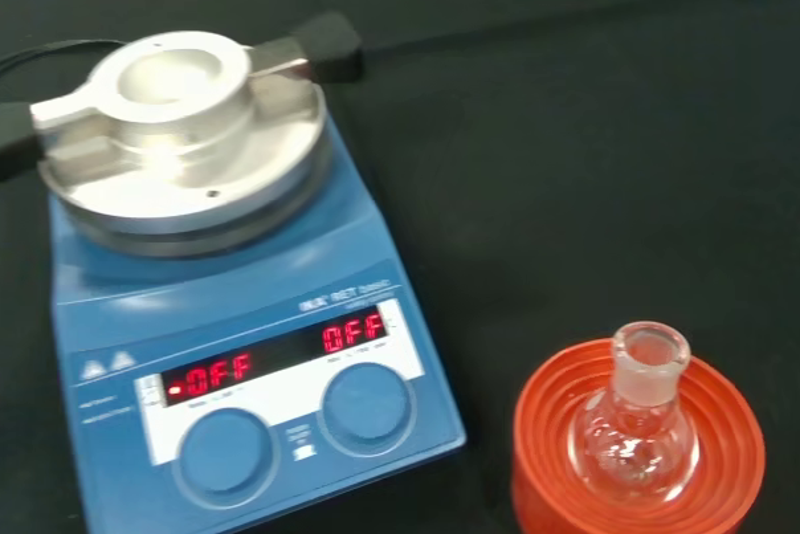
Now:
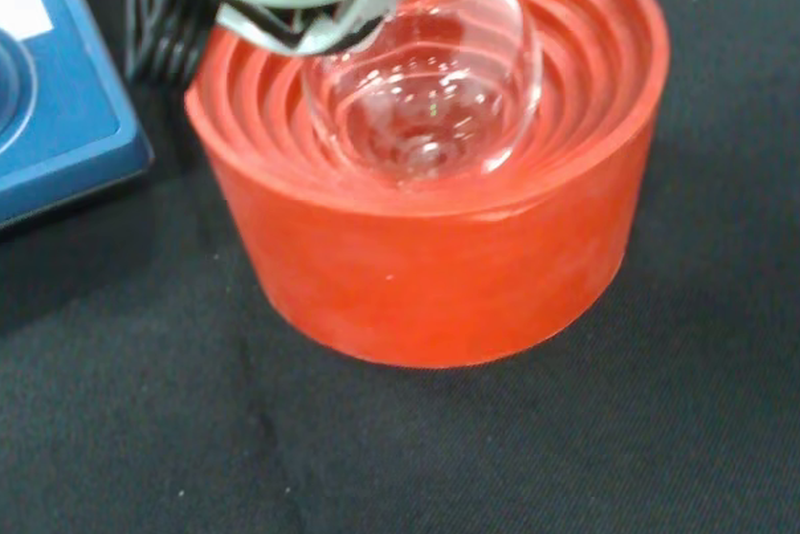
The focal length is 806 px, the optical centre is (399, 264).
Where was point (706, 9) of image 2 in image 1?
[788, 372]
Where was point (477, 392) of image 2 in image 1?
out of view
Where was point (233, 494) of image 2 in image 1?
out of view
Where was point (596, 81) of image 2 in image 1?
[726, 465]
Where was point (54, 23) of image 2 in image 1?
[425, 371]
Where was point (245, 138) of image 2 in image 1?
[544, 473]
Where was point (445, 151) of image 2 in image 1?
[644, 493]
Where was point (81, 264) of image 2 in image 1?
[423, 502]
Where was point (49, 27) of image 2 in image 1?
[422, 373]
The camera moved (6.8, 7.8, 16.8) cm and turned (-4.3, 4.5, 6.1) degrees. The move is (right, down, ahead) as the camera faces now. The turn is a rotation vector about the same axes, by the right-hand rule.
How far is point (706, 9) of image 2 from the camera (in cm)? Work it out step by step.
Same point in image 1: (788, 372)
Lens distortion: small
Without the rotation = (788, 372) rotated by (4.3, -4.5, -6.1) degrees = (717, 271)
Parallax in y = 271 - 9 = 262 px
Pixels from centre = 271 - 264 = 7 px
Depth = (focal length · move down - pixels from centre · move ahead) / parallax = (806 · 7.8 - 7 · 16.8) / 262 = (6286.8 - 117.6) / 262 = 6169.2 / 262 = 23.5 cm
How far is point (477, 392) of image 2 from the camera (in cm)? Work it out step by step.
Same point in image 1: out of view, so can't triangulate
Depth by eye ≈ 16.7 cm
